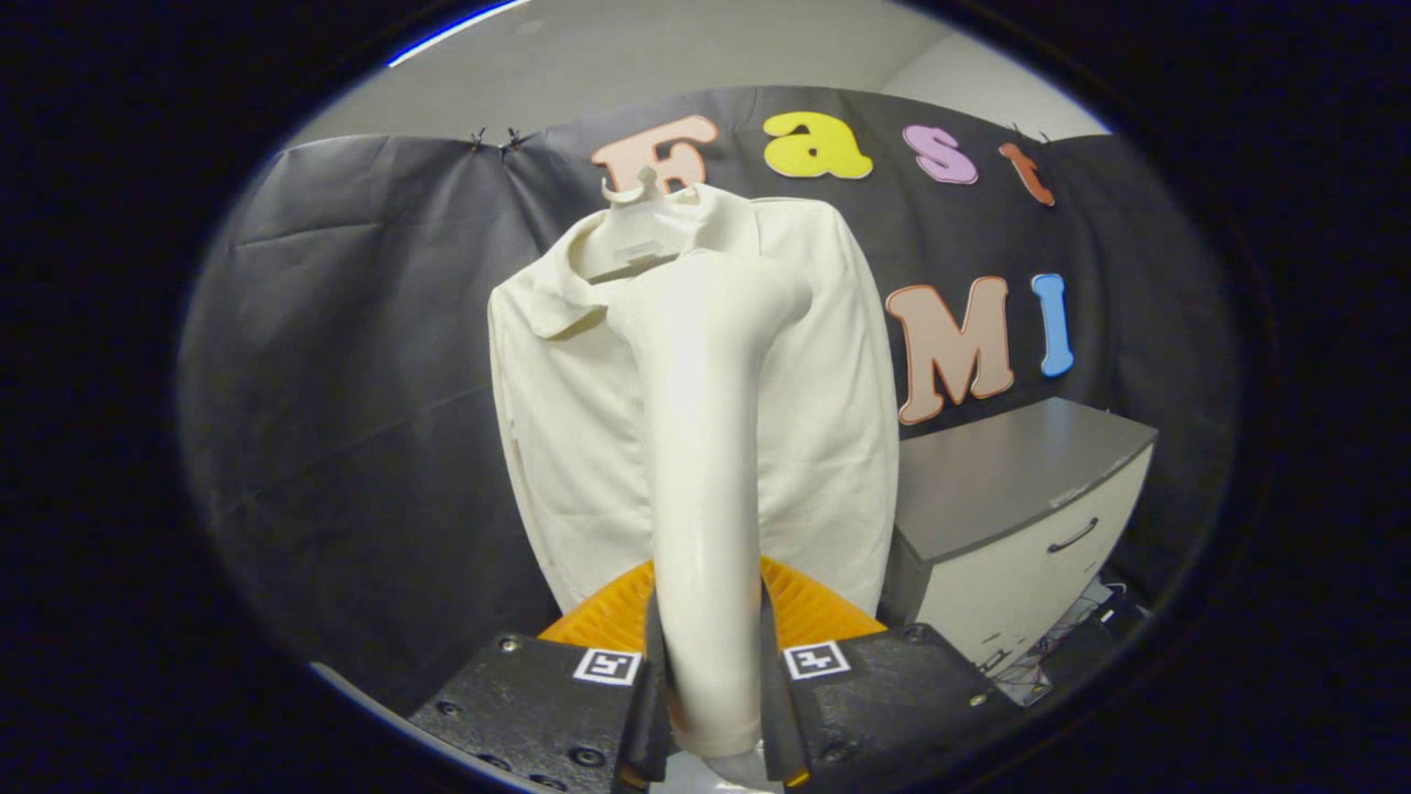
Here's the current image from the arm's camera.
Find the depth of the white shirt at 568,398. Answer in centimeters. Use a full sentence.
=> In camera coordinates, the white shirt at 568,398 has a depth of 32.2 cm.
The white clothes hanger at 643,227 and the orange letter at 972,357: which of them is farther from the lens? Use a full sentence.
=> For the white clothes hanger at 643,227 versus the orange letter at 972,357, the deeper object is the orange letter.
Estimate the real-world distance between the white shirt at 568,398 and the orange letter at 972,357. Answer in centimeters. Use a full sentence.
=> The straight-line distance between the white shirt at 568,398 and the orange letter at 972,357 is 75.8 cm.
